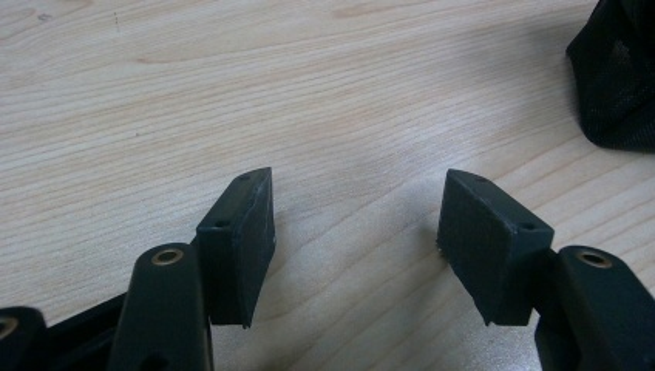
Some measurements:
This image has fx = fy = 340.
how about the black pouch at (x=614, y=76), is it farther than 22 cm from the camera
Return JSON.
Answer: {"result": false}
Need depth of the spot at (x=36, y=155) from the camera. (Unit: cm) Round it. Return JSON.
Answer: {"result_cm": 12}
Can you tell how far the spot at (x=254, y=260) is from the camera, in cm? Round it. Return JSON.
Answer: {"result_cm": 8}
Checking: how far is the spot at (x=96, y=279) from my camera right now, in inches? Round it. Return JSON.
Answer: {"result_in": 4}
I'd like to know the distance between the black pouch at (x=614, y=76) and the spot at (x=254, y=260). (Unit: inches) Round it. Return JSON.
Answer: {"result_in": 5}
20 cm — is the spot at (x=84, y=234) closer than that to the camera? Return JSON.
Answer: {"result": true}
